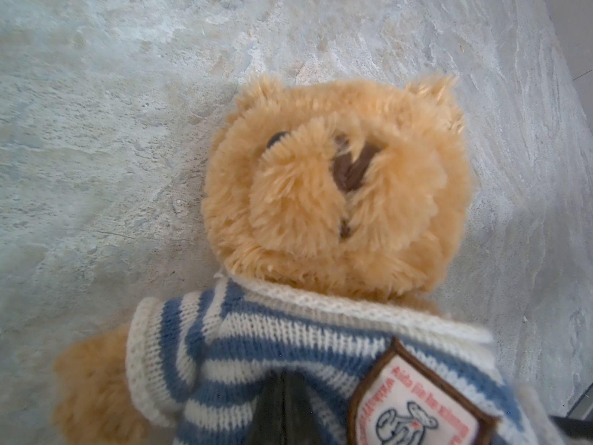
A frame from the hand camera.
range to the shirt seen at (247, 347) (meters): 0.079
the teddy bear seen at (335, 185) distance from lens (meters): 0.081
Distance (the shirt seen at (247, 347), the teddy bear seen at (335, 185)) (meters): 0.057
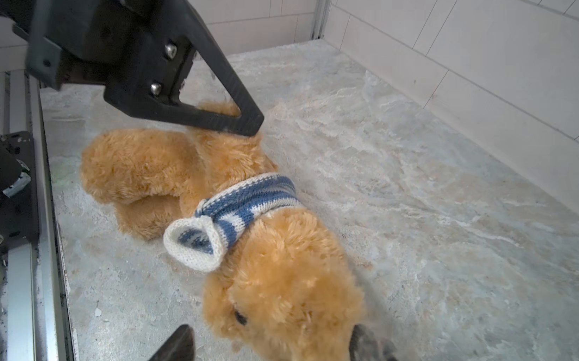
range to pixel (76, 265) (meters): 0.246
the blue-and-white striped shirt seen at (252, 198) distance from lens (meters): 0.146
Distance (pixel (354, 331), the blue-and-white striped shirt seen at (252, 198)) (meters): 0.088
